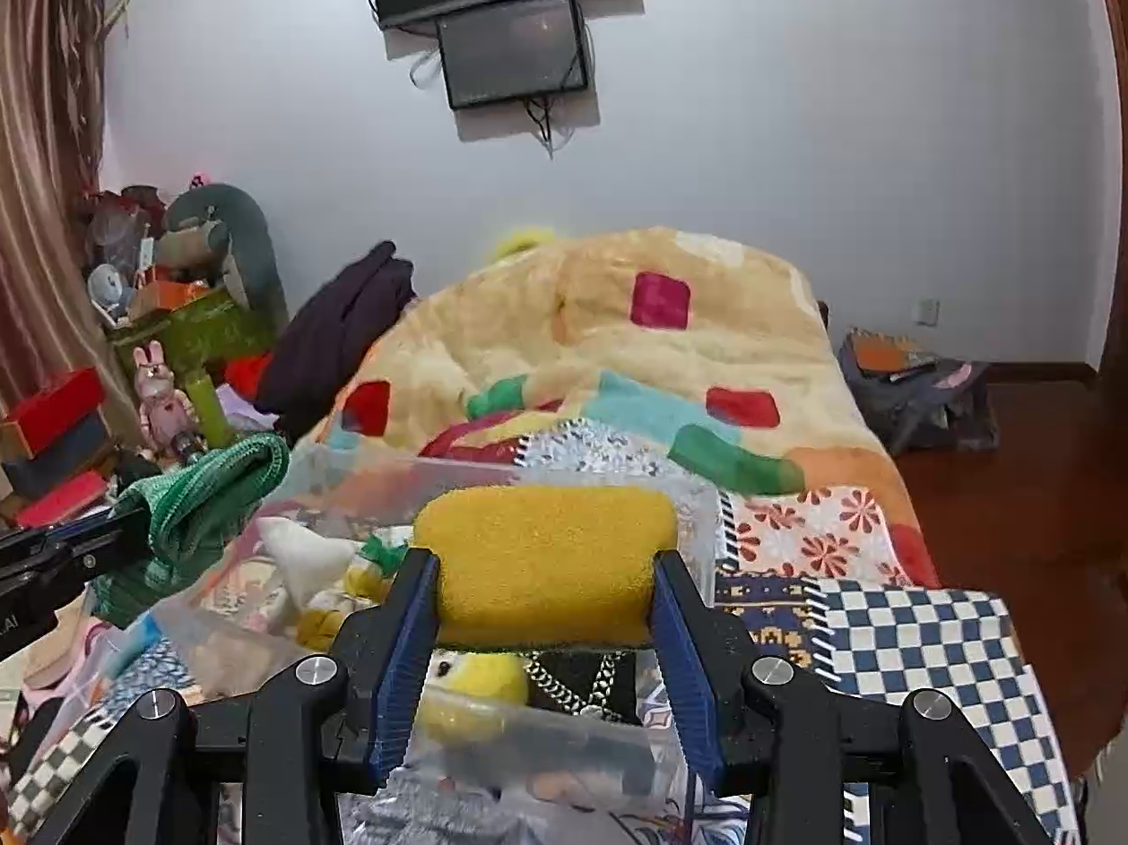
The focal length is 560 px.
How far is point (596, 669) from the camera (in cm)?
21.9
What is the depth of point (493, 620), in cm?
10.9
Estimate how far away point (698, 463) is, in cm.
47.7
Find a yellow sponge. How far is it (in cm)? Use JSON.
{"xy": [536, 564], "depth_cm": 11.3}
